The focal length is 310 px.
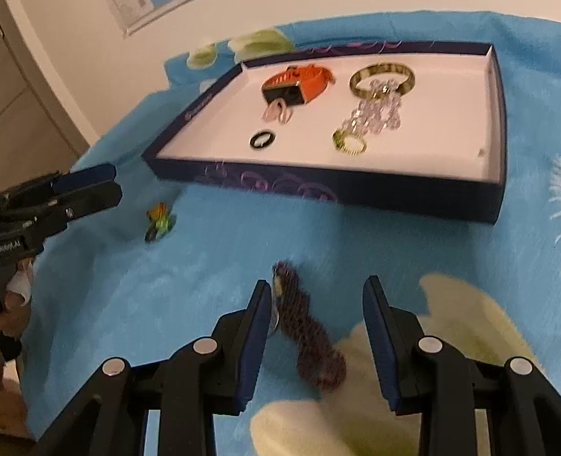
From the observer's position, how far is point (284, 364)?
137mm

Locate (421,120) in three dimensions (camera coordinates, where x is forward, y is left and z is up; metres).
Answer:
(0.203, -0.104, 0.080)

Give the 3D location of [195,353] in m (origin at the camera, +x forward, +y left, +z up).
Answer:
(0.076, 0.023, -0.034)

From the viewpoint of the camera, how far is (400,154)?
19.1cm

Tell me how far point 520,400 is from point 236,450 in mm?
119

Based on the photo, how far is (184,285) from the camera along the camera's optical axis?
19.3 centimetres

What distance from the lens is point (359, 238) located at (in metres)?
0.165

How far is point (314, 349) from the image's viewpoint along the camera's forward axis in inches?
5.31

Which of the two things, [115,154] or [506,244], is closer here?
[506,244]

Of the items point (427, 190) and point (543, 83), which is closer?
point (427, 190)

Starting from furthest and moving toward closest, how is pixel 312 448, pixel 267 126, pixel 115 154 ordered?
pixel 115 154 > pixel 267 126 > pixel 312 448

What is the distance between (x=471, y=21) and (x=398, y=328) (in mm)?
324

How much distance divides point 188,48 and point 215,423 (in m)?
0.593

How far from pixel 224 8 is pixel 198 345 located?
49.4cm

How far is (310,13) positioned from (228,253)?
34.0cm

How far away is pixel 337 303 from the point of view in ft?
0.480

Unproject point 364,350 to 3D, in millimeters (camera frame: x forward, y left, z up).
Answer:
(126, -36, -55)

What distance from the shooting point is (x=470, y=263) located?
0.129 metres

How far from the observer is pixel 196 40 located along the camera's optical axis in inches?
18.80

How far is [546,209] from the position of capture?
0.124 m

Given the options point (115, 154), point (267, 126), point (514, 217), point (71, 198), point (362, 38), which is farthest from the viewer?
point (115, 154)

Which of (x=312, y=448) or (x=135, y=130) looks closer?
(x=312, y=448)

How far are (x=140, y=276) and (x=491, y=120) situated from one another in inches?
11.15
